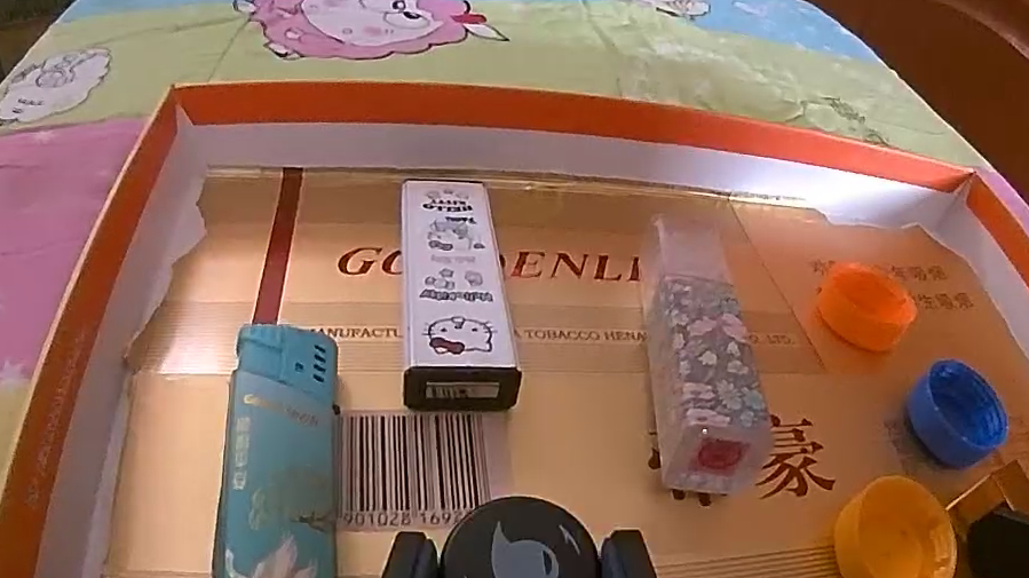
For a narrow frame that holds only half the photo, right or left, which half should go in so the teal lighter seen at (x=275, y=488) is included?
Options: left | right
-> left
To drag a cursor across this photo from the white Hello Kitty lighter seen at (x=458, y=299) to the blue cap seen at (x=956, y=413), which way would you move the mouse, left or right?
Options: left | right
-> right
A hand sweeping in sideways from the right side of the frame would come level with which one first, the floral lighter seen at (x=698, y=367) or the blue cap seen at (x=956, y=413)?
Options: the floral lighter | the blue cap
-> the blue cap
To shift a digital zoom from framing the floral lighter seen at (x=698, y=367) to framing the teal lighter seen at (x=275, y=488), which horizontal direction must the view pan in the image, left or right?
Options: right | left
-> left
